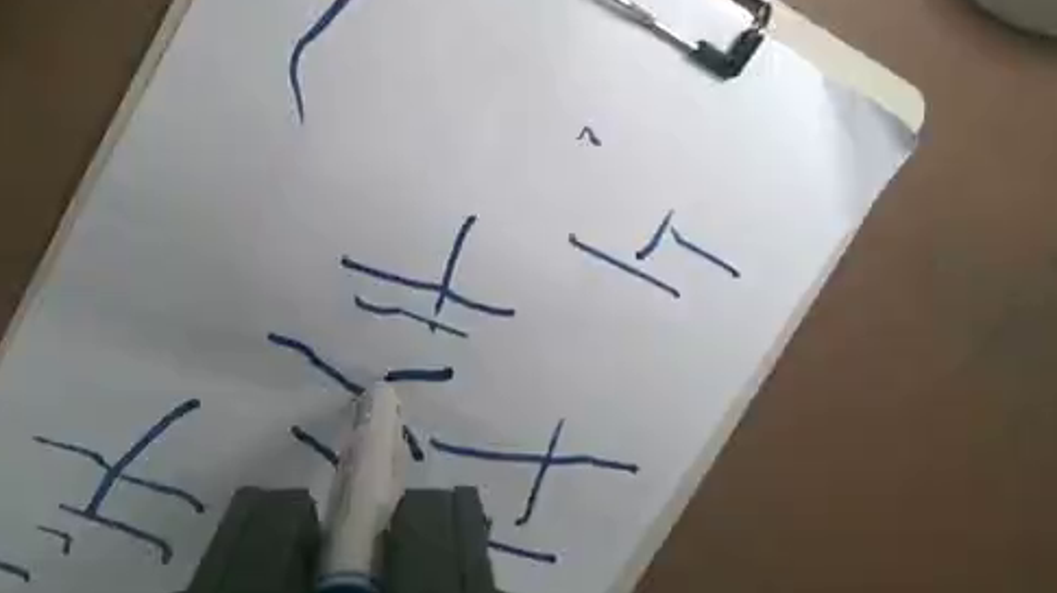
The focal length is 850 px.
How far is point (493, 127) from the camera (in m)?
0.259
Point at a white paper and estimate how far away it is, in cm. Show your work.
Pixel: (476, 97)
Endpoints: (105, 170), (668, 528)
Span in pixels = √((668 - 105)² + (528 - 170)²) = 667 px
Real span ≈ 21.7 cm
Distance = focal length × real span / span in pixels = 850 × 21.7 / 667 = 27.7 cm
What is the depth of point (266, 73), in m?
0.253
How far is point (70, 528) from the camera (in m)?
0.271
